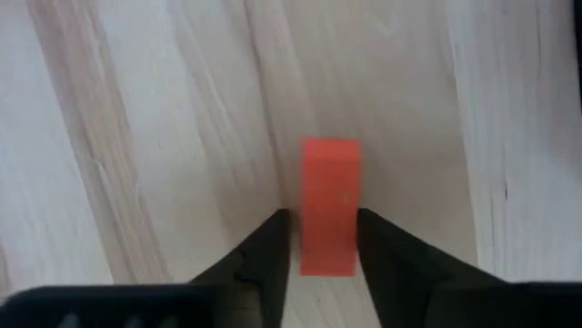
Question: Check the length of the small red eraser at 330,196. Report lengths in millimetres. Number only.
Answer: 45

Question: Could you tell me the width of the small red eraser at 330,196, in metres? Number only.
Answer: 0.018

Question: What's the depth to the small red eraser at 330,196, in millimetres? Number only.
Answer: 94

